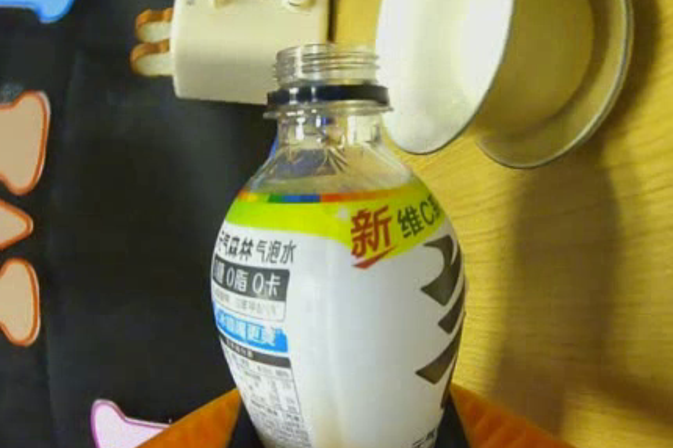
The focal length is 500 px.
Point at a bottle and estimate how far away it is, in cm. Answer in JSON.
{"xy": [340, 289], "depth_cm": 8.9}
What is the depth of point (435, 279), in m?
0.096
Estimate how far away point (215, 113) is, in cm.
62.9
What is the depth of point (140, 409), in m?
0.519
